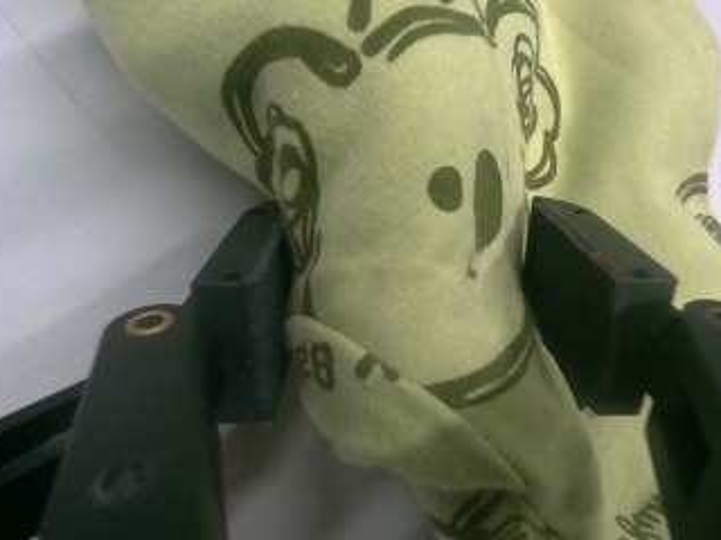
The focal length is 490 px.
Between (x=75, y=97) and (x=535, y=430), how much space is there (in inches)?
4.32

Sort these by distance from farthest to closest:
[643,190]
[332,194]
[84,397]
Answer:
[643,190]
[332,194]
[84,397]

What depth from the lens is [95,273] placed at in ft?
0.312

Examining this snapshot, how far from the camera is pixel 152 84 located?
8.4 cm

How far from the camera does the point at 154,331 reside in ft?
0.222

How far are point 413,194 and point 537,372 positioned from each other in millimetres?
38

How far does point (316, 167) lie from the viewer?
0.257 ft

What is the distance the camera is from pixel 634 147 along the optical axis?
0.386 ft

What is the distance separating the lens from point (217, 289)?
0.070m

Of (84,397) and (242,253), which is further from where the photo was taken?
(242,253)

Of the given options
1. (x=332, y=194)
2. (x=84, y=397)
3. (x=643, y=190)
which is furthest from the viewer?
(x=643, y=190)

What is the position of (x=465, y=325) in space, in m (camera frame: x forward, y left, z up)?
(0.076, -0.016, -0.009)

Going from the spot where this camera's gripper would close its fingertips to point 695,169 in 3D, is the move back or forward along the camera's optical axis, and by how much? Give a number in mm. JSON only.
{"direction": "forward", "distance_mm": 22}

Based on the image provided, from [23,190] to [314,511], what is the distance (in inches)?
3.25

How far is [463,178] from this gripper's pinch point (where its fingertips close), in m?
0.033

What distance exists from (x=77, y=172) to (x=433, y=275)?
74mm

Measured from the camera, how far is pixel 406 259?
7.4 centimetres

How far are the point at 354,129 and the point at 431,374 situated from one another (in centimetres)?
3.9

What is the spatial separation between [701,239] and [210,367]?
119 millimetres

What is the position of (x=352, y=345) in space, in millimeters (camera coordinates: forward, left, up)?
(74, 1, -11)

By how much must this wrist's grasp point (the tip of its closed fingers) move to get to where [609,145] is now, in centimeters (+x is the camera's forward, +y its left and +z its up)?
(1.2, -5.1, 2.7)

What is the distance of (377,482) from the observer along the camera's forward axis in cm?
10.0

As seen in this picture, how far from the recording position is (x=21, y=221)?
9.4 cm

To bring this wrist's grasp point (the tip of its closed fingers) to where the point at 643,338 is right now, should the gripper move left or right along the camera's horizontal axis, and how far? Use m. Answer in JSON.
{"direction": "right", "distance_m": 0.031}

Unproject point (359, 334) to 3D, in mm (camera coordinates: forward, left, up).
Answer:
(74, 0, -10)

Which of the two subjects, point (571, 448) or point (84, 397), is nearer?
point (84, 397)

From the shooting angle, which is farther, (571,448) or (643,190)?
(643,190)
